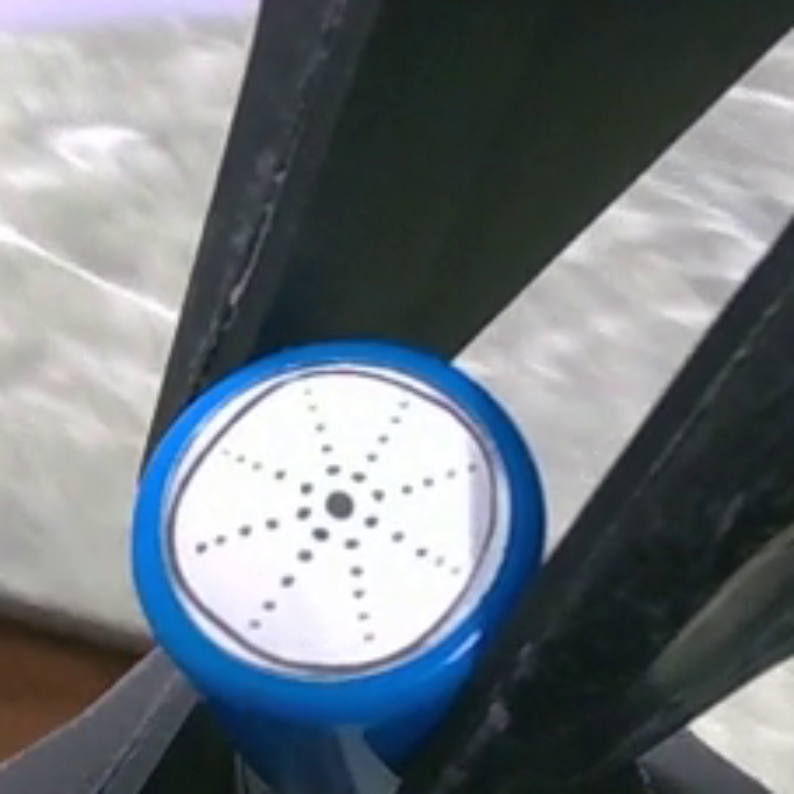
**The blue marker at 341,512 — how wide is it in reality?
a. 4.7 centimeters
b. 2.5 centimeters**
b

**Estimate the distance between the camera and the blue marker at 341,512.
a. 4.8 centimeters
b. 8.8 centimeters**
b

